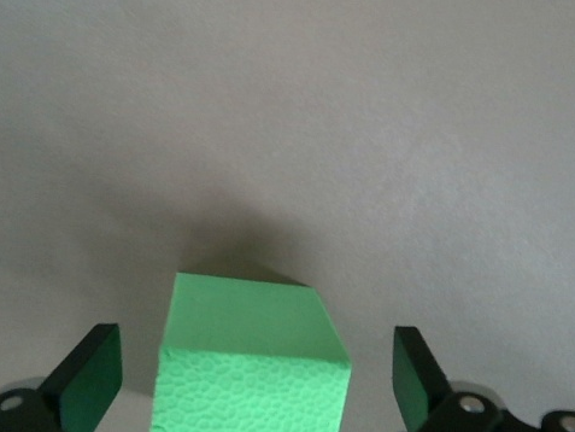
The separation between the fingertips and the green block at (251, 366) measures 2.7 cm.
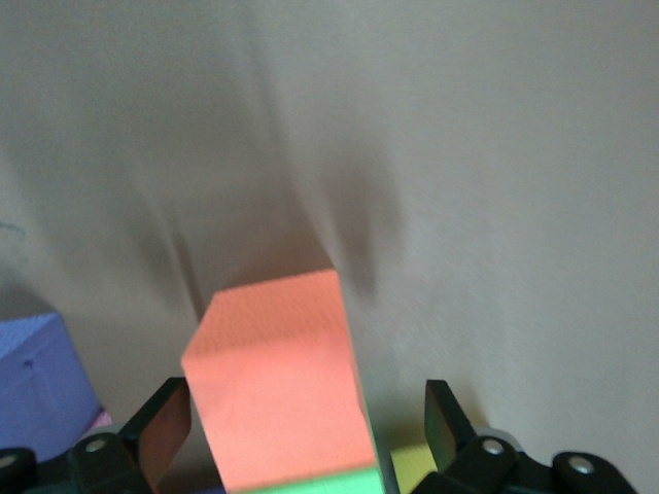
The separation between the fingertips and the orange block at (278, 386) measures 3.4 cm.
